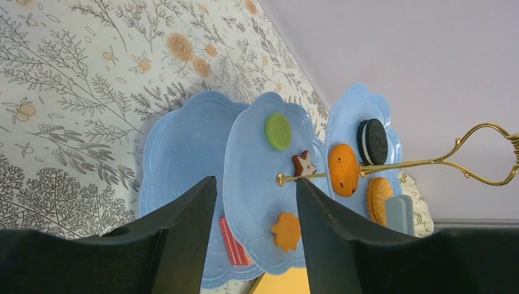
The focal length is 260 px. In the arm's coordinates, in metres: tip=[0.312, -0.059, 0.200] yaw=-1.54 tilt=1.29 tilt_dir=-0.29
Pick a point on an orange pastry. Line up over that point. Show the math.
Orange pastry: pixel (343, 165)
Spot straight below the gripper: (125, 201)
Error right in the picture ≈ 0.086 m
Error up in the picture ≈ 0.022 m
Picture right, in the arm's axes = (cos(yaw), sin(yaw)) = (cos(-1.54), sin(-1.54)) = (0.031, -1.000)
Picture up, in the arm's axes = (-sin(yaw), cos(yaw)) = (1.000, 0.031)
Move = error right * picture right + error up * picture up = 0.086 * (0.031, -1.000) + 0.022 * (1.000, 0.031) = (0.025, -0.085) m
New position = tip + move = (0.312, -0.059) + (0.025, -0.085) = (0.337, -0.144) m
Length of the move = sqrt(0.025^2 + (-0.085)^2) = 0.089 m
Lined up before moving (within 0.02 m)? 0.089 >= 0.02, so no
